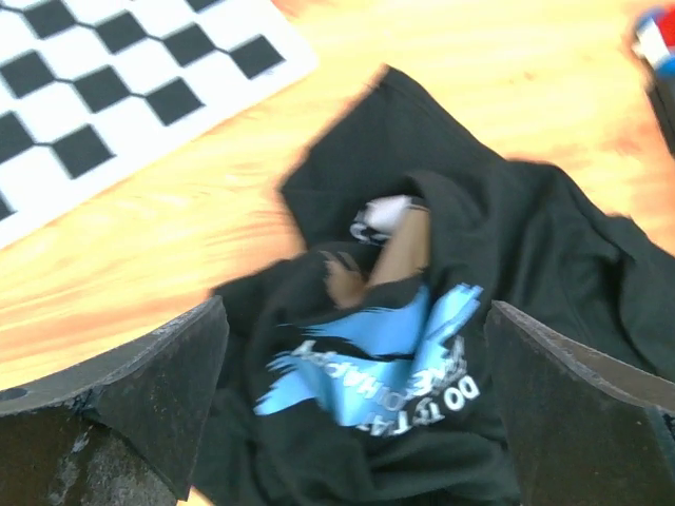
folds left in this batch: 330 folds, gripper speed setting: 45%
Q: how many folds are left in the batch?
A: 330 folds
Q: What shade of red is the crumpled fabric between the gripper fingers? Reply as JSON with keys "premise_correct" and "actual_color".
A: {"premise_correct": false, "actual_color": "black"}
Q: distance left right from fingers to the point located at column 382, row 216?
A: right: 1.4 cm
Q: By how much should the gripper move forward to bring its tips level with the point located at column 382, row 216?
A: roughly 11.0 cm
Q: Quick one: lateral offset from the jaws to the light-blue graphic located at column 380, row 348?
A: right: 1.2 cm
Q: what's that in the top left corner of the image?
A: It's a black and white checkered board with a white border.
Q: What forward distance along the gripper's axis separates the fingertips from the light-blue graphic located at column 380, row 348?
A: roughly 4.3 cm
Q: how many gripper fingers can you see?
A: Two gripper fingers are visible.
